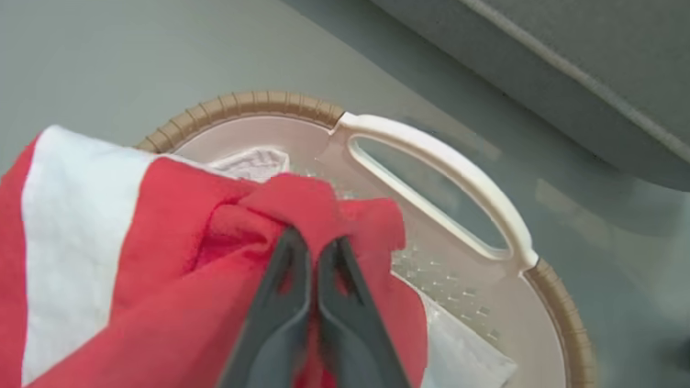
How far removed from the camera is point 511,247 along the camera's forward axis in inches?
8.66

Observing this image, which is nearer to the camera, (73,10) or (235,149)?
(235,149)

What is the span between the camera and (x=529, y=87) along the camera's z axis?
365 mm

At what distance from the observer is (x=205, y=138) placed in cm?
20.8

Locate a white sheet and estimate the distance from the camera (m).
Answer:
(470, 366), 0.267 m

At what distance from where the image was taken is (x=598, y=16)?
28.9 centimetres

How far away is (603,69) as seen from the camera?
315 mm

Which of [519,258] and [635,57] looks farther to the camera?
[635,57]

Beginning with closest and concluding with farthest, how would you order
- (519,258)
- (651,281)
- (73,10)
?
(519,258) < (73,10) < (651,281)

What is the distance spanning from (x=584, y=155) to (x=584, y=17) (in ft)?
0.648

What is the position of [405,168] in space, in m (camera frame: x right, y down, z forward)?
(0.052, -0.022, 0.398)

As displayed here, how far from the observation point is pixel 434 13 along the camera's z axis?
0.353 meters

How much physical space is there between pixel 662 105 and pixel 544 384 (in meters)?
0.208

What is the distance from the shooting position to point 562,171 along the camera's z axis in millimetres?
448

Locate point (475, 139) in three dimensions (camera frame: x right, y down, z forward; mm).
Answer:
(122, -51, 437)

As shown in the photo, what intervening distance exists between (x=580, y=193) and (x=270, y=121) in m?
0.345

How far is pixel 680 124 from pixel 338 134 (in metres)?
0.245

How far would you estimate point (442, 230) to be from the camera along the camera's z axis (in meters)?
0.242
